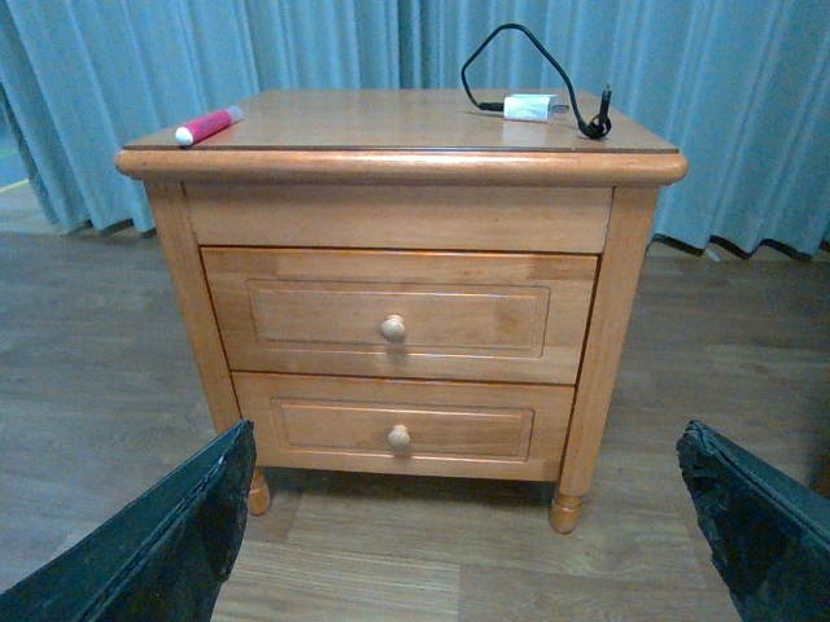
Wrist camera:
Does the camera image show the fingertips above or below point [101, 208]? below
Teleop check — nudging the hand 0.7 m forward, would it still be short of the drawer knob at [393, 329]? no
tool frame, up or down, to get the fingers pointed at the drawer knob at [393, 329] down
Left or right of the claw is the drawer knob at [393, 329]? left
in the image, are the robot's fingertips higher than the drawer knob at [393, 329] no
